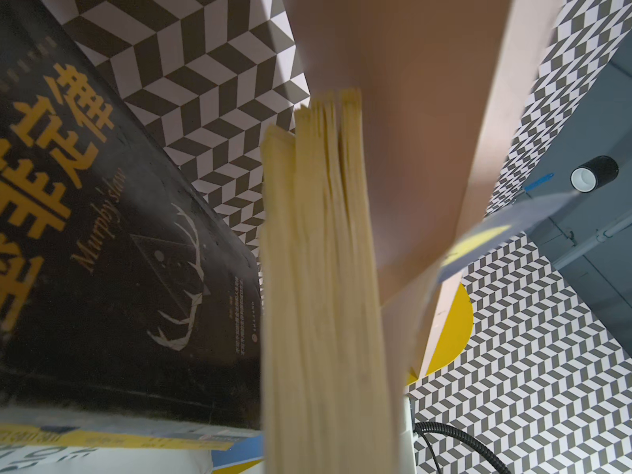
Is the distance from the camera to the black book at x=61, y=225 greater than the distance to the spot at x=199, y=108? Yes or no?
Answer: no
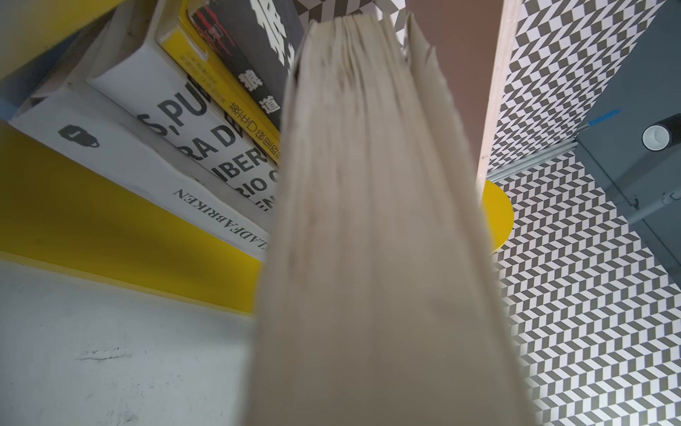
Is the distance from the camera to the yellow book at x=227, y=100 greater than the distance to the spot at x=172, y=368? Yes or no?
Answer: no
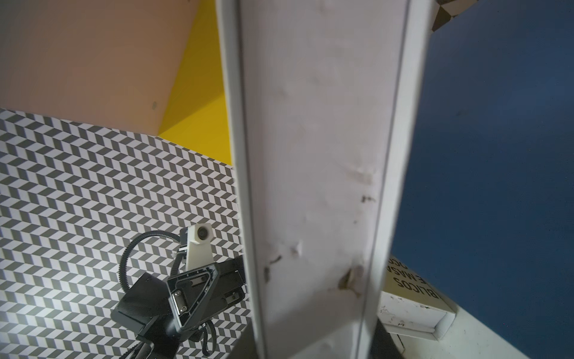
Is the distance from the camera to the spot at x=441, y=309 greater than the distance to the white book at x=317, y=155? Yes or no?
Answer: yes
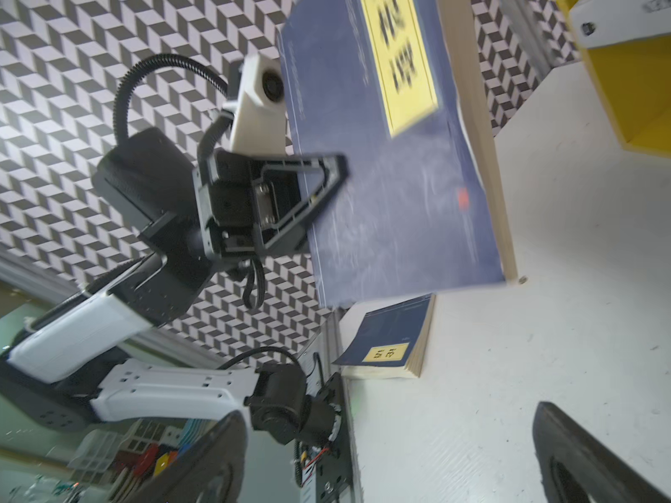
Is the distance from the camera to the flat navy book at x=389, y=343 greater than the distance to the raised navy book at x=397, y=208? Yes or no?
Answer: yes
